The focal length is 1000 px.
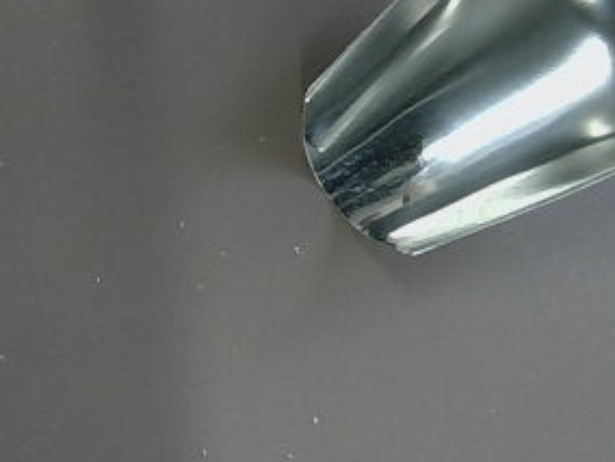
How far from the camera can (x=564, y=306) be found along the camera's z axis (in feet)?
1.223

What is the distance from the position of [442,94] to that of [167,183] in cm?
10.5

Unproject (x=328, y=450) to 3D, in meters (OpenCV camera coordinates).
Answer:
(0.007, 0.080, 0.373)

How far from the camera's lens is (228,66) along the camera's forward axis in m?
0.369

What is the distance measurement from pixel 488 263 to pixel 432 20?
0.092 metres

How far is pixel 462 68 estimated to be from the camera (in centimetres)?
34.6

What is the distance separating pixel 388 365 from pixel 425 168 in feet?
0.246

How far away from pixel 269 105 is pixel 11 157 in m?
0.098

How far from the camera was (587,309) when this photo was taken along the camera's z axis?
373 millimetres

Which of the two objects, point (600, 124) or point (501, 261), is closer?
point (600, 124)

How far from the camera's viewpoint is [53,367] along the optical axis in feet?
1.217

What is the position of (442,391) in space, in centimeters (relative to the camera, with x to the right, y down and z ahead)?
(4.9, 5.9, 37.3)

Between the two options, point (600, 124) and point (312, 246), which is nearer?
point (600, 124)

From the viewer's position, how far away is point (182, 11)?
368 millimetres

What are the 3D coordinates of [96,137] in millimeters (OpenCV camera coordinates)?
(-79, -35, 369)

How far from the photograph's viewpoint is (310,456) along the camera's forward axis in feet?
1.224

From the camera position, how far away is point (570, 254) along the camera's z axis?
0.372 meters

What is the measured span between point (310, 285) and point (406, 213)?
0.148ft

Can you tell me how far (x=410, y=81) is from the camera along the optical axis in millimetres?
347

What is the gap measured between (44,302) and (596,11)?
0.223 meters
